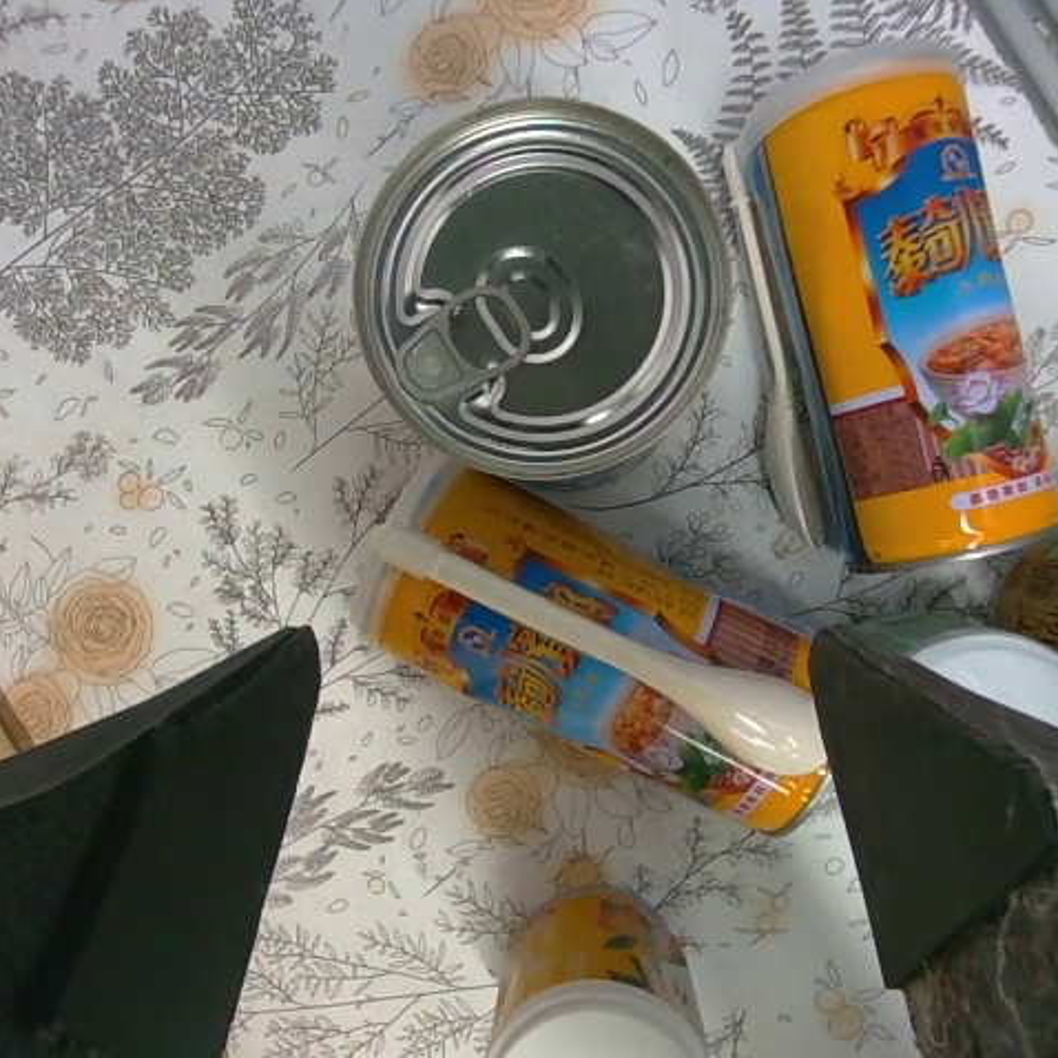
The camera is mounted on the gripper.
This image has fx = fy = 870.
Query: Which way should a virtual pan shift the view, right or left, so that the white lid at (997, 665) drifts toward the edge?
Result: left
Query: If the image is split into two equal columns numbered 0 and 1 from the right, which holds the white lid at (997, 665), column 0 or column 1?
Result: column 0
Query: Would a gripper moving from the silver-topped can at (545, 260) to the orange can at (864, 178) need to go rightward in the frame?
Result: yes
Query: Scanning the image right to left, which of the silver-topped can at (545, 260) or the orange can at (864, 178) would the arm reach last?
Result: the silver-topped can
